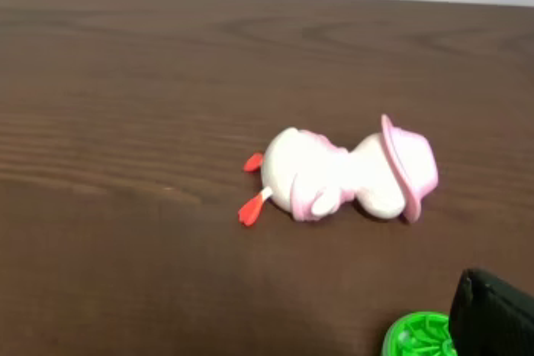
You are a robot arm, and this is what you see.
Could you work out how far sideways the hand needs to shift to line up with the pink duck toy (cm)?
6.6 cm right
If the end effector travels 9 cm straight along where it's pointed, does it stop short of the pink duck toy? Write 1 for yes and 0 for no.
1
